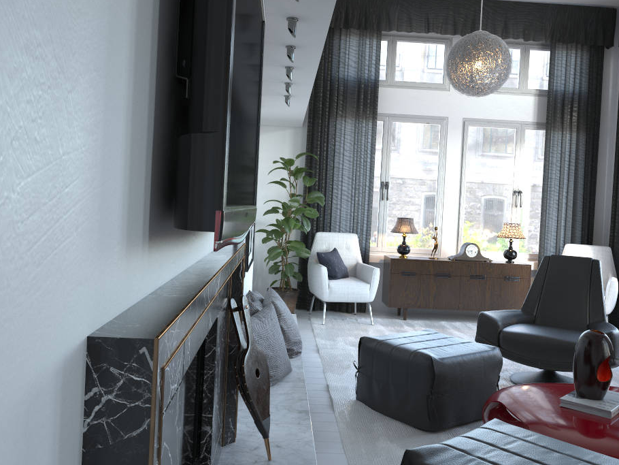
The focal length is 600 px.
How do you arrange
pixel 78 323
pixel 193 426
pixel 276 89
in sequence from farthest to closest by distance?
pixel 276 89
pixel 193 426
pixel 78 323

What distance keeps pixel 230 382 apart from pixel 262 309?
107 centimetres

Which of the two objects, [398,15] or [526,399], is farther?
[398,15]

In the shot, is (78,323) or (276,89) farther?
(276,89)

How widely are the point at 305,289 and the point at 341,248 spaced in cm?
60

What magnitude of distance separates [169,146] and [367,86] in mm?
5289

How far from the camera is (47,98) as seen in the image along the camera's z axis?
53 cm

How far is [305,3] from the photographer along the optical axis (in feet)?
7.86

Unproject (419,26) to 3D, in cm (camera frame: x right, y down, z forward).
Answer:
(112, -209, 610)

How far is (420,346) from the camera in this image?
10.3ft

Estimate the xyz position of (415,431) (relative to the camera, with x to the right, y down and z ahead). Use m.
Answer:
(0.52, 0.97, 2.97)

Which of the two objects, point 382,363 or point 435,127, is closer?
point 382,363

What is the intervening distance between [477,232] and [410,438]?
3910 millimetres

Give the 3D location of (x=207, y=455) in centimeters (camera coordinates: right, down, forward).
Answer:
(-31, 68, 187)

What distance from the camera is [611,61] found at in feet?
21.0

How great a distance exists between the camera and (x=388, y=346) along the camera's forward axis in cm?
319

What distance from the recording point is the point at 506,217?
6437 mm

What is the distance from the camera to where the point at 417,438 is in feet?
9.46

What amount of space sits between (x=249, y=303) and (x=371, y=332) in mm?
2143

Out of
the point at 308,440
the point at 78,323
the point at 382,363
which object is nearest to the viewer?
the point at 78,323

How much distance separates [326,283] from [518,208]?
2371 mm

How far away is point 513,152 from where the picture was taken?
6406 mm

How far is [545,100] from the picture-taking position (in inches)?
251
